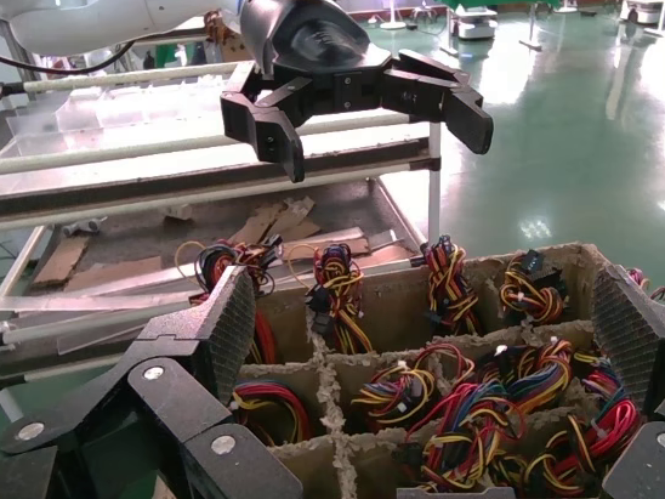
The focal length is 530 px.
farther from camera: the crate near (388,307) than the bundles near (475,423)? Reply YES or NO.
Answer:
YES
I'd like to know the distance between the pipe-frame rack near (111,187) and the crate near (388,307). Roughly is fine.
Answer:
75 centimetres
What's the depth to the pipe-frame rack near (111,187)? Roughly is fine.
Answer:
106 centimetres
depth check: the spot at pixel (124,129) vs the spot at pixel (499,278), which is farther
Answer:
the spot at pixel (124,129)
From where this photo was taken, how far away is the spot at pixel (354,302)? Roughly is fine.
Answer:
48 centimetres
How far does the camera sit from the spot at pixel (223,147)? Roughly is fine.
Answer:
116 centimetres
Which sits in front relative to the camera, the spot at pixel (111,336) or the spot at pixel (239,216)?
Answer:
the spot at pixel (111,336)
